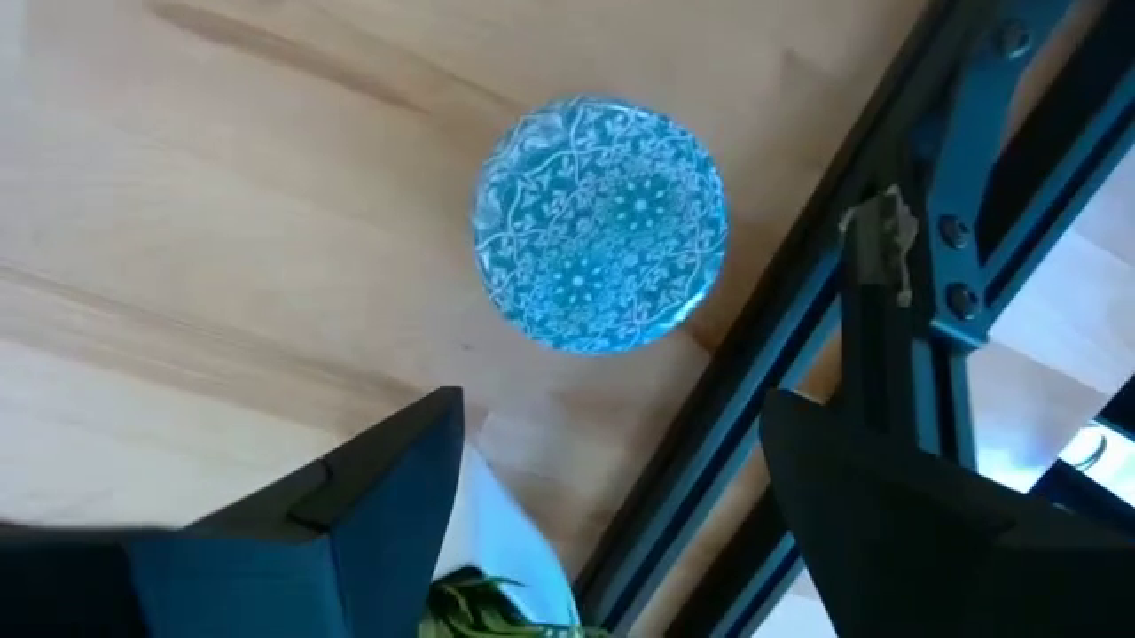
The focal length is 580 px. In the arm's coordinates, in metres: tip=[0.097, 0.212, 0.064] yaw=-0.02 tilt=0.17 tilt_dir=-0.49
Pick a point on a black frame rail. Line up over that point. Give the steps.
Black frame rail: at (779, 371)
Where the gripper would land: (585, 330)
Gap right in the image ≈ 0.069 m
Gap up in the image ≈ -0.032 m
Image right, in the arm's axes = (cos(yaw), sin(yaw)) = (cos(-0.02), sin(-0.02)) = (1.000, -0.020)
Image up, in the arm's axes = (-sin(yaw), cos(yaw)) = (0.020, 1.000)
Move = gap right × image right + gap up × image up = 0.069 × (1.000, -0.020) + (-0.032) × (0.020, 1.000) = (0.068, -0.033) m
Target = tip + move = (0.097, 0.212) + (0.068, -0.033) = (0.165, 0.179) m
Distance to move = √(0.068² + (-0.033)²) = 0.076 m
Lined up to begin with (within 0.02 m)? 0.076 ≥ 0.02, so no
